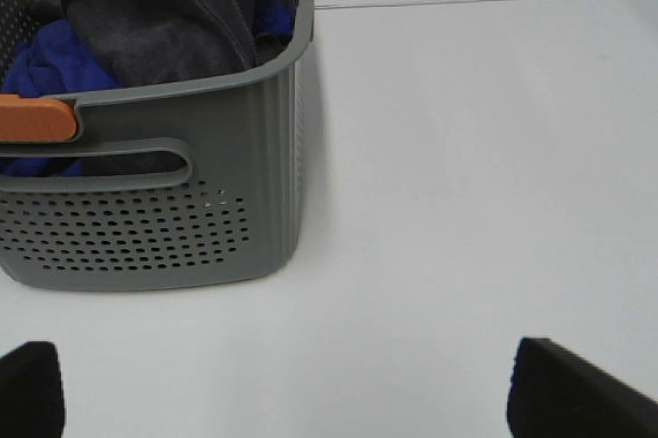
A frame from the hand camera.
[INFO] gap fingertips the basket at 141,210: 262 millimetres
